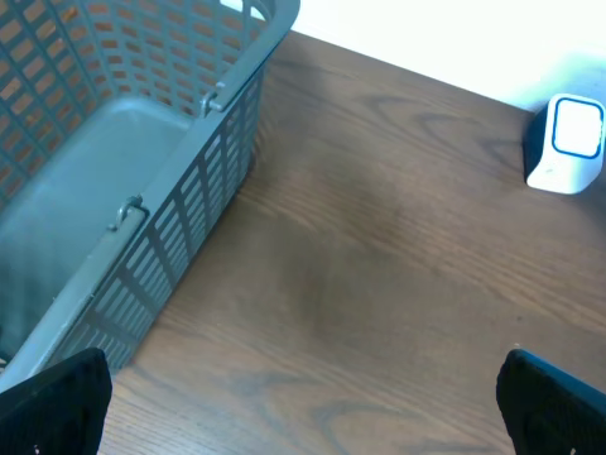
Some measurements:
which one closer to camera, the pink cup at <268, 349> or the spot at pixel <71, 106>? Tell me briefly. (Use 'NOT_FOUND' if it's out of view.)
NOT_FOUND

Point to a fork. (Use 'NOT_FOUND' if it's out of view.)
NOT_FOUND

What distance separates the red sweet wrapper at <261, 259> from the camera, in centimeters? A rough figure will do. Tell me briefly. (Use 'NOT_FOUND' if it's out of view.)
NOT_FOUND

